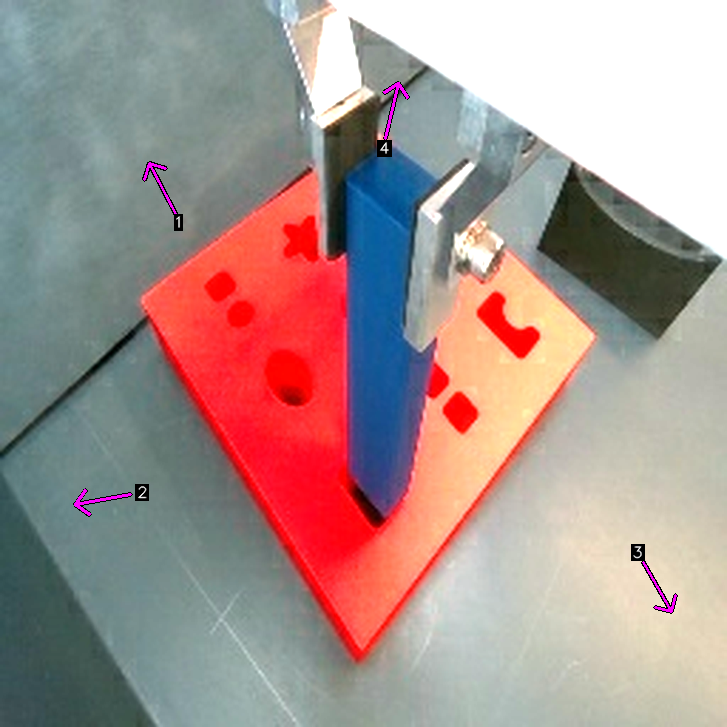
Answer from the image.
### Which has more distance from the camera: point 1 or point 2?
point 1

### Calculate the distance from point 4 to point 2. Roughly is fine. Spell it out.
forty-four centimetres

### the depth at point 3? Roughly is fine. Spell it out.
twenty-nine centimetres

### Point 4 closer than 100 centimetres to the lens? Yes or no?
yes

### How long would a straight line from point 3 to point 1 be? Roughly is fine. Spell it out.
forty-five centimetres

